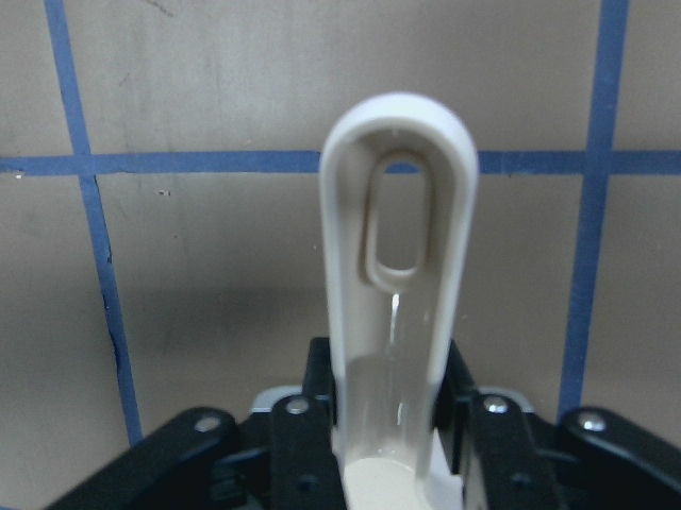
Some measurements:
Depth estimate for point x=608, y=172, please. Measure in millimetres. 206
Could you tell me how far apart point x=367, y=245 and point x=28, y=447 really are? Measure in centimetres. 30.3
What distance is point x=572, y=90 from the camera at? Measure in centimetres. 20.2
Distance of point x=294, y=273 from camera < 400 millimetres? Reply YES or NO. YES
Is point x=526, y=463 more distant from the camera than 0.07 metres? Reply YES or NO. YES
